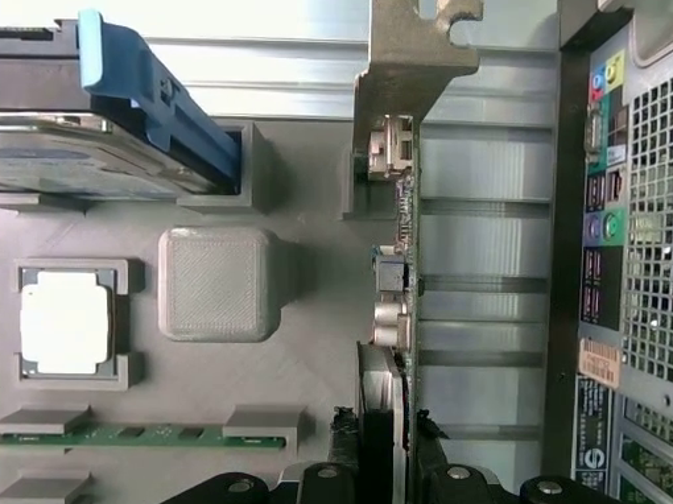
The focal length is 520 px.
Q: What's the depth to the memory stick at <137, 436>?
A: The distance from the camera to the memory stick at <137, 436> comes out to 0.253 metres.
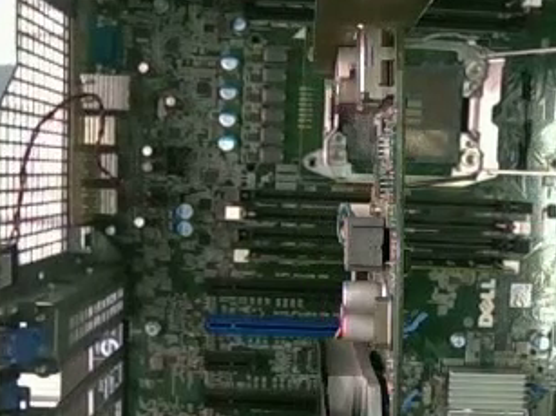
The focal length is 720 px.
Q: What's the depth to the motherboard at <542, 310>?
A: The distance from the camera to the motherboard at <542, 310> comes out to 0.374 metres.
